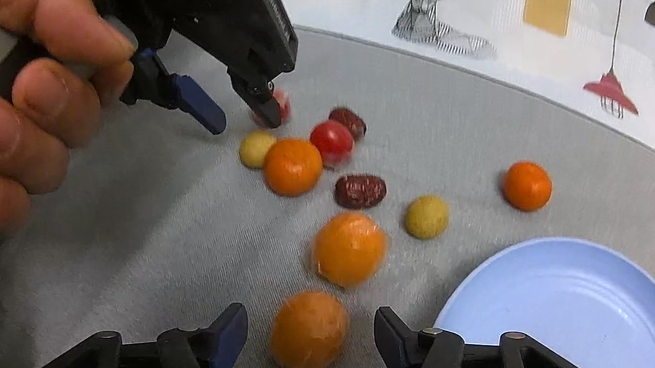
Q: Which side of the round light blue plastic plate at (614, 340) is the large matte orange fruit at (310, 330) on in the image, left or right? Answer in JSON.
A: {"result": "left"}
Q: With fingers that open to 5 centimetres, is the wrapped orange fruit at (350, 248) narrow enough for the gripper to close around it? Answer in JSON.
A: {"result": true}
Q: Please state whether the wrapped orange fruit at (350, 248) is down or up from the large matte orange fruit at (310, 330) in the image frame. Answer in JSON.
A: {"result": "up"}
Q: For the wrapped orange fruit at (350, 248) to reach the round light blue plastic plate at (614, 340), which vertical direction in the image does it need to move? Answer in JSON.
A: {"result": "down"}
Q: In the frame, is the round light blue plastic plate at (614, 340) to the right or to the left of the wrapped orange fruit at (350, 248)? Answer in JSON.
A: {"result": "right"}
